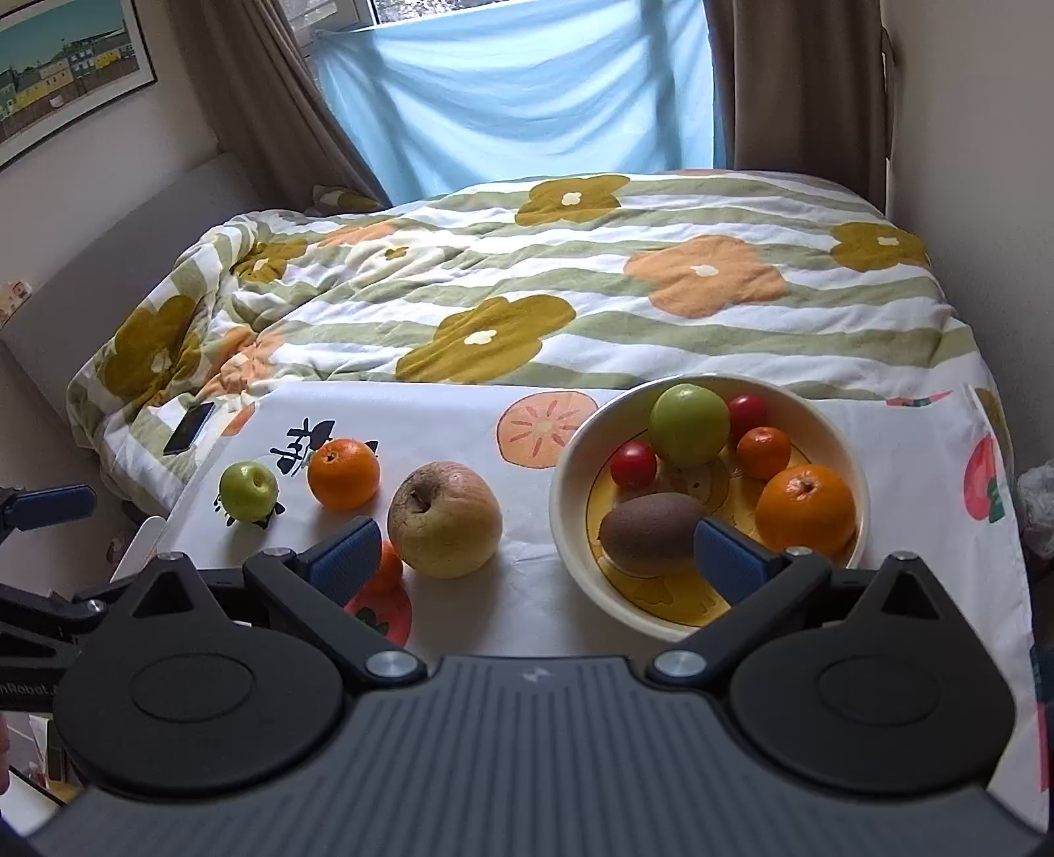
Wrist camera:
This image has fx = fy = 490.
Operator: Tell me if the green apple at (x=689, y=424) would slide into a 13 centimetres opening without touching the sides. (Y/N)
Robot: Y
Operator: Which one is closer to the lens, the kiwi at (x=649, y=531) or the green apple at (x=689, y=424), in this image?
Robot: the kiwi
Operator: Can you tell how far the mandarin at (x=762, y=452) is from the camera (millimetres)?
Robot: 289 millimetres
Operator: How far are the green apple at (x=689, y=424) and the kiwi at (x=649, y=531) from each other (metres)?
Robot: 0.078 metres
